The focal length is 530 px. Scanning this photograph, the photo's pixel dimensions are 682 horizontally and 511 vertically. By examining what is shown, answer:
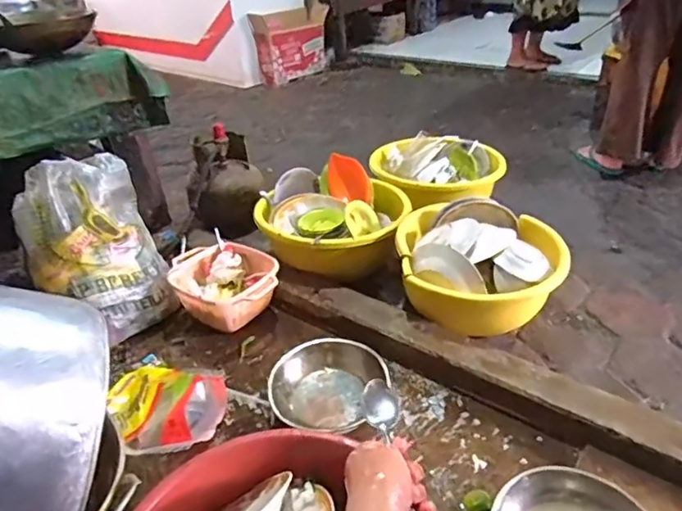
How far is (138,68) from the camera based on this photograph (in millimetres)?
1447

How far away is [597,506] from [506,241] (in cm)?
60.4

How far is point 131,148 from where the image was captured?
151.7cm

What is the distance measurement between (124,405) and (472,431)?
2.345 feet

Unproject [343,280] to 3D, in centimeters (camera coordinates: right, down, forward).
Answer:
(0.8, 6.8, 144.8)

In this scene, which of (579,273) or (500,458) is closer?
(500,458)

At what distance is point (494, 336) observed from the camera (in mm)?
1239

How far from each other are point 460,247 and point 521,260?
5.46 inches

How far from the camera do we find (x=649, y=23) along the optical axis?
1.618 meters

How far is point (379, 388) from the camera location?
0.564 meters

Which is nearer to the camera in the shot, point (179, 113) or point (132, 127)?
point (132, 127)

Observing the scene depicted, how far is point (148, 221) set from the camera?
62.98 inches

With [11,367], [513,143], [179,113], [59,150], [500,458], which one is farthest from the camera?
[179,113]

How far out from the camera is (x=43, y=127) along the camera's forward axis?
1318 millimetres

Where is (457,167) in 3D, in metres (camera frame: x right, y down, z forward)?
(0.393, -0.296, 1.796)

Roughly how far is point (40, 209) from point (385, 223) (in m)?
0.808

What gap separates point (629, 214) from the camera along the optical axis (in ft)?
5.600

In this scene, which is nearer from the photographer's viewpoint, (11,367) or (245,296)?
(11,367)

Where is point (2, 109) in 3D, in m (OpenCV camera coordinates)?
(-0.778, -0.337, 1.229)

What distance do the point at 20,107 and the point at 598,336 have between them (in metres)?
1.473

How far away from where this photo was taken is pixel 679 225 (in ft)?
5.287

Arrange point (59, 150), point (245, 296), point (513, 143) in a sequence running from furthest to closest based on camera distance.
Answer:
point (513, 143) > point (59, 150) > point (245, 296)

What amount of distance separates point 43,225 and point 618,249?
1.420 meters
